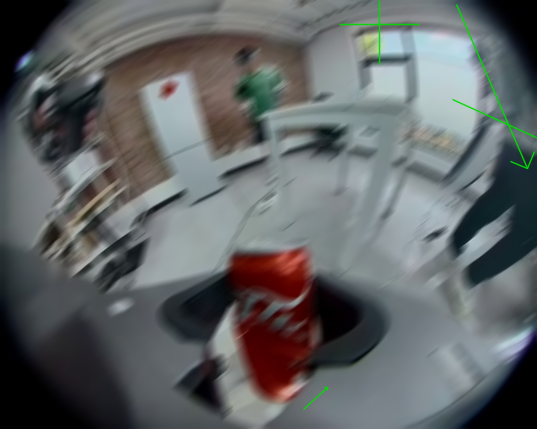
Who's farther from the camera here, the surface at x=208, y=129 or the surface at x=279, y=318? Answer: the surface at x=208, y=129
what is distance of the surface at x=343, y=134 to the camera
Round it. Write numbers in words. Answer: six feet
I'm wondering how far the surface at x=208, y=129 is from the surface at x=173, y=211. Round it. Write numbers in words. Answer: four feet
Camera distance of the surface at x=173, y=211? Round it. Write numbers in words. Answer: five feet
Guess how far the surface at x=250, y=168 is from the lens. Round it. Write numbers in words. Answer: seven feet
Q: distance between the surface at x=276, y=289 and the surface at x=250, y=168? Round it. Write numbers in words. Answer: eight feet
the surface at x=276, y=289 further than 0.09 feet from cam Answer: yes
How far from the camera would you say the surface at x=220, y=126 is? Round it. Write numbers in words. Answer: six feet
